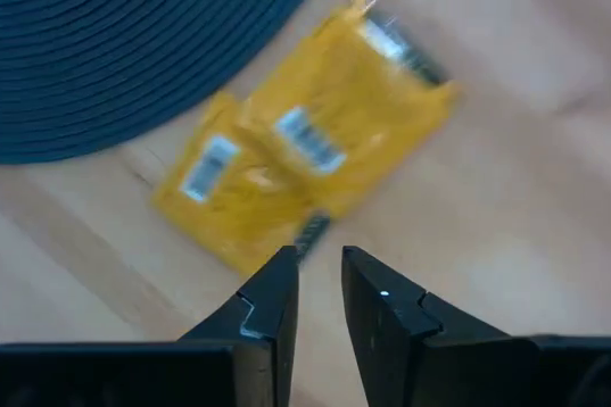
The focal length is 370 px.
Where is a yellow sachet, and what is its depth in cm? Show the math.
Position in the image: (353, 102)
Endpoints: (288, 166), (411, 43)
Size in pixels = sqrt((411 - 288)^2 + (166 - 43)^2) = 174 px
True size ≈ 7.4 cm
Depth = focal length * true size / size in pixels = 370 * 7.4 / 174 = 15.7 cm
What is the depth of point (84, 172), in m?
0.18
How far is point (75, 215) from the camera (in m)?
0.18
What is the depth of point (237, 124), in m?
0.16
